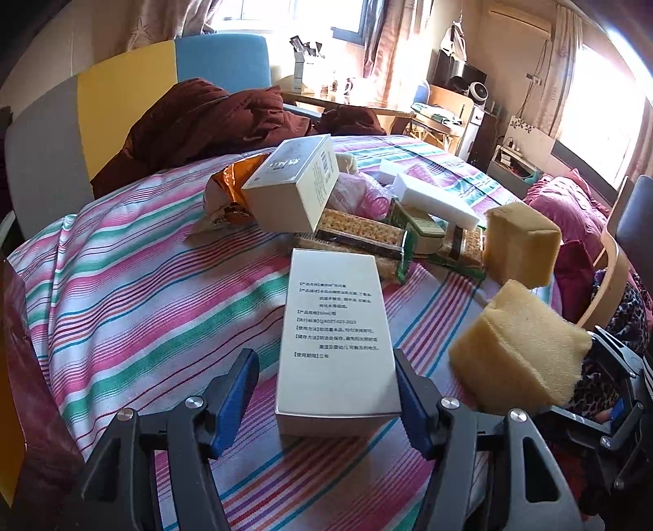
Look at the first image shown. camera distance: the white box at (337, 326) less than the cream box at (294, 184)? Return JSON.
{"value": true}
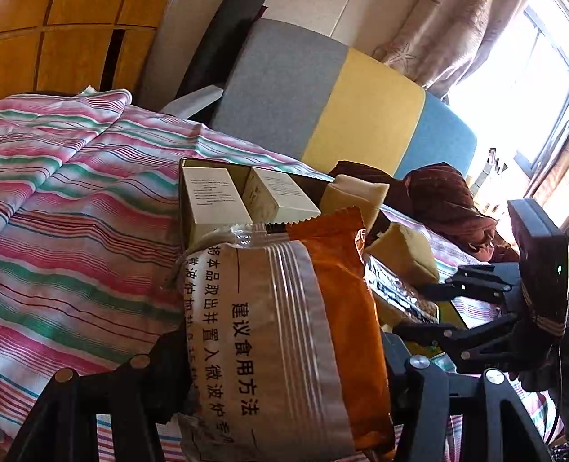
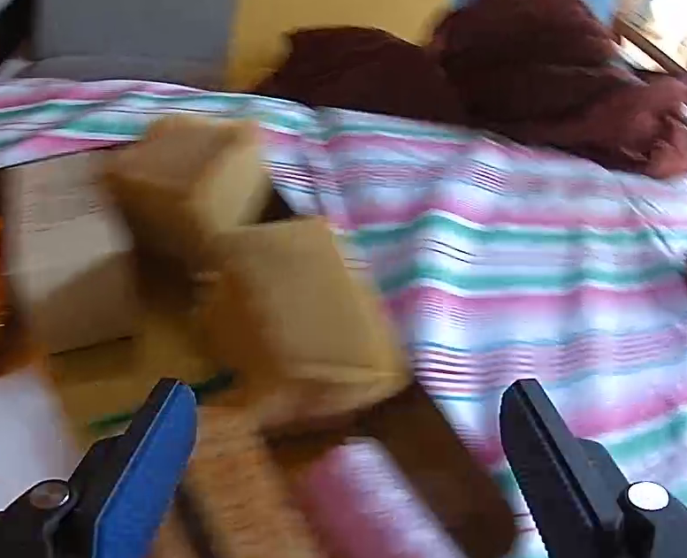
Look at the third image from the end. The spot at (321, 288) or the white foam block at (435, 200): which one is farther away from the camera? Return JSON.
{"value": "white foam block at (435, 200)"}
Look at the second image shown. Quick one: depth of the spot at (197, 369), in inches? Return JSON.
{"value_in": 3.0}
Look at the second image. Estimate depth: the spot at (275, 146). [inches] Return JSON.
{"value_in": 40.3}
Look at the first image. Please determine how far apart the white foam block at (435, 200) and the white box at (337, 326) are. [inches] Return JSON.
{"value_in": 7.6}
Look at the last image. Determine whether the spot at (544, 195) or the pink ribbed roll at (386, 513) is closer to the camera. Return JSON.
{"value": "pink ribbed roll at (386, 513)"}
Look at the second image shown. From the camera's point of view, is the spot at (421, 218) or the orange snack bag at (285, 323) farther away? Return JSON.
{"value": "spot at (421, 218)"}
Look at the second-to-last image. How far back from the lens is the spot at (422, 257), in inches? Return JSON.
{"value_in": 10.2}
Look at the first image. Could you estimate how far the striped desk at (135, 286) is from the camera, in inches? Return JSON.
{"value_in": 6.9}
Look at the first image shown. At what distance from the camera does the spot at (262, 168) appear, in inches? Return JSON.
{"value_in": 7.8}
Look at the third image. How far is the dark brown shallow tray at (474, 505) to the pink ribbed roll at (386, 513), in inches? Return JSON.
{"value_in": 1.4}
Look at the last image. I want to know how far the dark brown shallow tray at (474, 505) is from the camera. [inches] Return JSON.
{"value_in": 7.2}
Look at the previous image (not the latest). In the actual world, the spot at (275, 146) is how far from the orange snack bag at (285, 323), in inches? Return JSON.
{"value_in": 39.6}
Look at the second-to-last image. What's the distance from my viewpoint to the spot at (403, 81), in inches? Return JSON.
{"value_in": 37.4}
